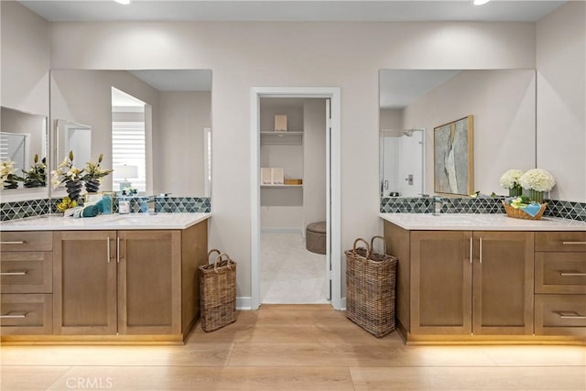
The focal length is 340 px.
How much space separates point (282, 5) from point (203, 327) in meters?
2.56

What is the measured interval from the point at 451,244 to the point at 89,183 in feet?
9.63

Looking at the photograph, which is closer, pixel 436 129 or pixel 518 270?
pixel 518 270

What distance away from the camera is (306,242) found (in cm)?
532

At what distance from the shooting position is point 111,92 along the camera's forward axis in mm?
2918

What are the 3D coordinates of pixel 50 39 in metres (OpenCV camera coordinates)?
(-2.07, -1.33, 2.87)

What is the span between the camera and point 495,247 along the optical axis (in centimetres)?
226

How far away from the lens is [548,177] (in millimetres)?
2637

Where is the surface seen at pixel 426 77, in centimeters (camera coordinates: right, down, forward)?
(117, -103, 293)

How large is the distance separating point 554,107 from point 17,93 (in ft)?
13.9

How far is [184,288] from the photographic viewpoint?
236 cm

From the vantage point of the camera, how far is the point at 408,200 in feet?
9.80

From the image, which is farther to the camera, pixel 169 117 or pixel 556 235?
pixel 169 117

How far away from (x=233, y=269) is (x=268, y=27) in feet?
6.83

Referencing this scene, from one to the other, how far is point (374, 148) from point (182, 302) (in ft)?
6.48

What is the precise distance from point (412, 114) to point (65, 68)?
9.95 ft

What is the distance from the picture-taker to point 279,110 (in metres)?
6.19

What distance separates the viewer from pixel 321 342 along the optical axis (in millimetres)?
2377

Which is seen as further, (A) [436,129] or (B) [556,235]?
(A) [436,129]

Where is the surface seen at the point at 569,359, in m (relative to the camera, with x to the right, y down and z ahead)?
(1.79, 1.06, 2.16)

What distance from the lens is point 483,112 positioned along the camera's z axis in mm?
2941
